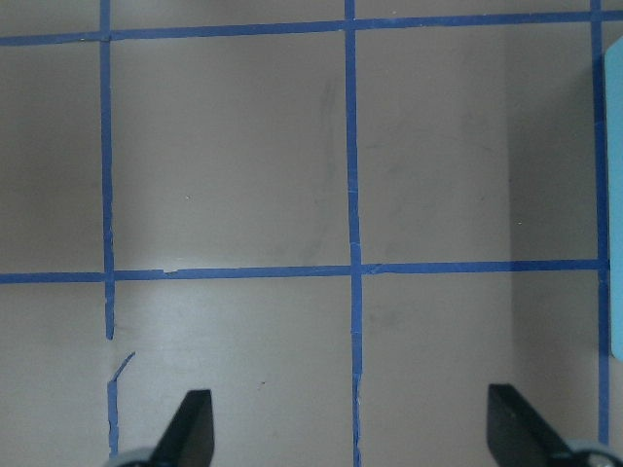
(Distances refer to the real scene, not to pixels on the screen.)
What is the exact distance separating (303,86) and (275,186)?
10.3 cm

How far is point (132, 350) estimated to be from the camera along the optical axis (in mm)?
455

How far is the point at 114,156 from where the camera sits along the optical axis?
452 mm

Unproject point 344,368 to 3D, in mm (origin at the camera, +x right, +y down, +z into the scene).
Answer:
(27, 138, 449)

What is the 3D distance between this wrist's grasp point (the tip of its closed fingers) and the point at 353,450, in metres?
0.333

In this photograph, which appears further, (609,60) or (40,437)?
(40,437)

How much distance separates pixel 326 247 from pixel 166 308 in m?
0.172

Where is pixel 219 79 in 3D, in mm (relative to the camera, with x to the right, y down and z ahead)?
(-97, -151, 448)

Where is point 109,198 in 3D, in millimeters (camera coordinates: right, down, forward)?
(-210, -32, 453)

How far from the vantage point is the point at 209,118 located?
44.8 cm

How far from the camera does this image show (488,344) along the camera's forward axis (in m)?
0.444

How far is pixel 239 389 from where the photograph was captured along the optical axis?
453mm

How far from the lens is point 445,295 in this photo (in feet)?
1.457

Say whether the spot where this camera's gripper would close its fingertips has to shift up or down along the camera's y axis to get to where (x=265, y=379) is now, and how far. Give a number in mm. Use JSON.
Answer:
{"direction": "down", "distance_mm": 90}

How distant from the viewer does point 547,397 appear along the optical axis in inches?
17.41

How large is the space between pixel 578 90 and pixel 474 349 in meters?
0.273

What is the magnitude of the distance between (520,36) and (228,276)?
37.2cm

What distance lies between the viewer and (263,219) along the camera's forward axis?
0.449 meters

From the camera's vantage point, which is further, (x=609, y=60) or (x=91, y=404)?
(x=91, y=404)

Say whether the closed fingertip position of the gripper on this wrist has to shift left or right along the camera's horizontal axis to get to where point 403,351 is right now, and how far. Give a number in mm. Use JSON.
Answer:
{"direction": "right", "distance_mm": 75}

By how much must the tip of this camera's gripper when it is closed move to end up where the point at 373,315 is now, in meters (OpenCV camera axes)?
(0.045, 0.025, 0.287)

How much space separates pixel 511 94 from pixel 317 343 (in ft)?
1.018

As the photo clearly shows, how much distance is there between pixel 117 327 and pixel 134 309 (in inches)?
1.01

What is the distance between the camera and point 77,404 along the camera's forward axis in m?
0.458
